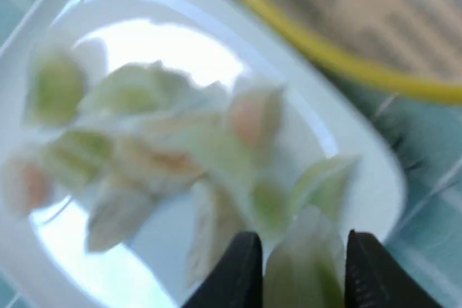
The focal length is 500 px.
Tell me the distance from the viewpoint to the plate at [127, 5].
0.295 m

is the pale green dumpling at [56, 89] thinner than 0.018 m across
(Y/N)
N

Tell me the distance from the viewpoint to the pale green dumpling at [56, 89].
0.307 m

